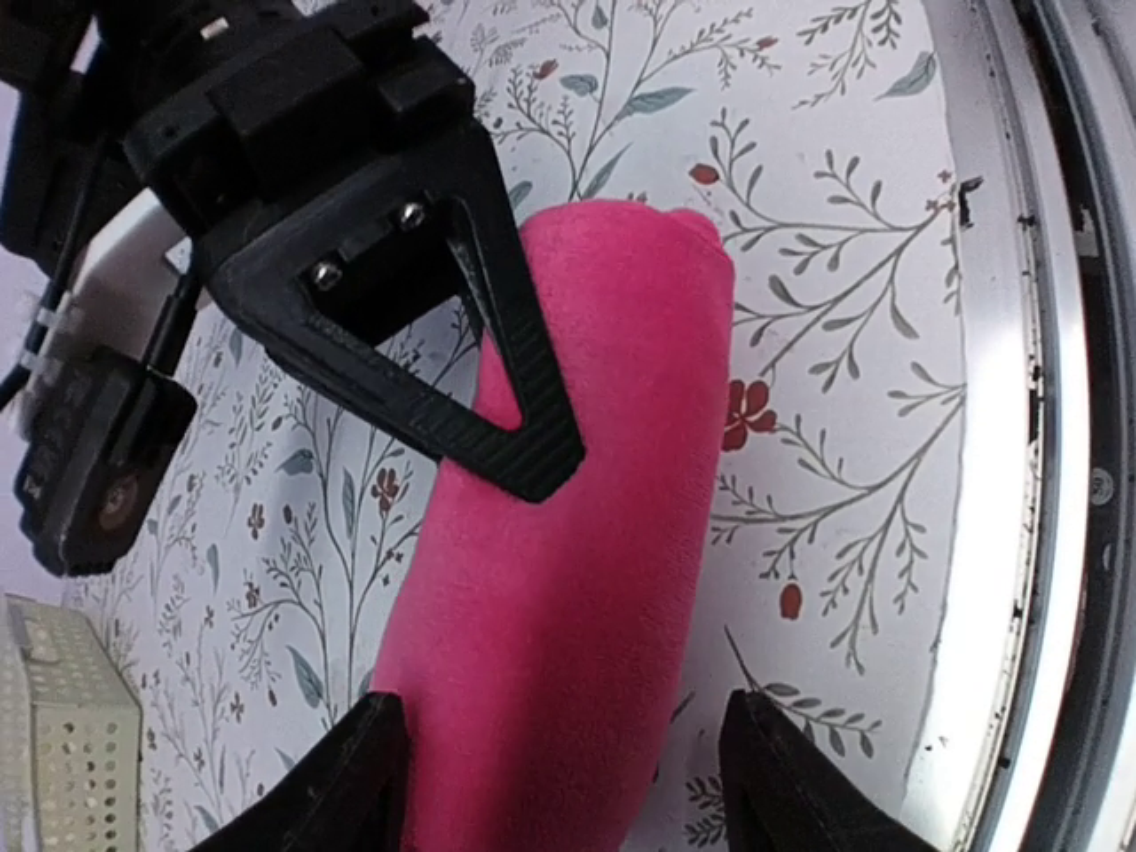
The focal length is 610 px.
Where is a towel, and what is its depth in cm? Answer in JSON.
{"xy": [535, 643], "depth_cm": 10.3}
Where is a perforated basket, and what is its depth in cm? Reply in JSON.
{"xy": [68, 710], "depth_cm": 25.3}
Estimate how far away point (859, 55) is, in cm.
15.5
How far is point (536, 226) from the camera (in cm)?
13.3
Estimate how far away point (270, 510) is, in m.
0.256
